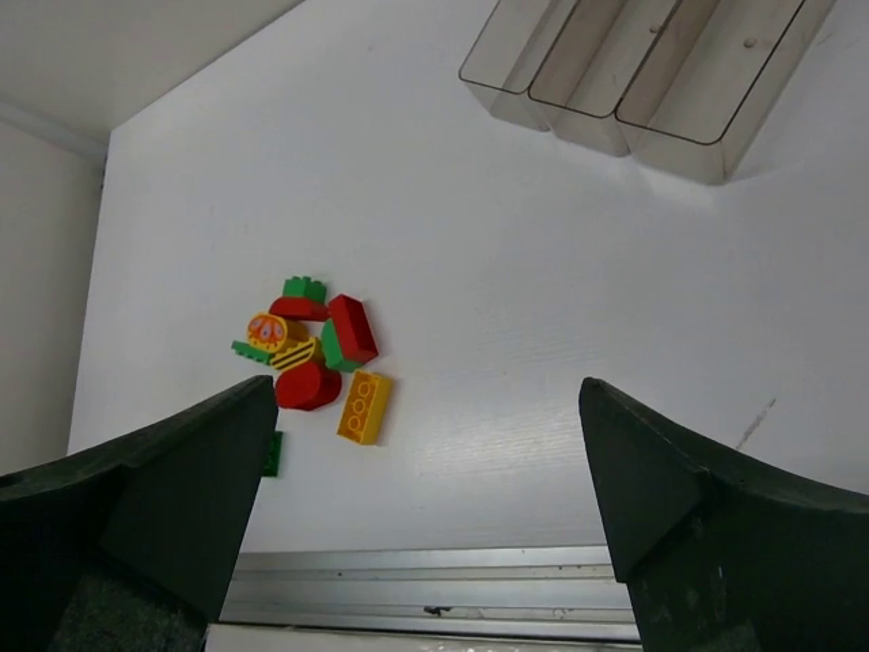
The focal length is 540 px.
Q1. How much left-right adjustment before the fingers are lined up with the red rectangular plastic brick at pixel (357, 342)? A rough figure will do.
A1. 3 inches to the left.

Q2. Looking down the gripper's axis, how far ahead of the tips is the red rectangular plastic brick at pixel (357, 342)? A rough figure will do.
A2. Approx. 9 inches.

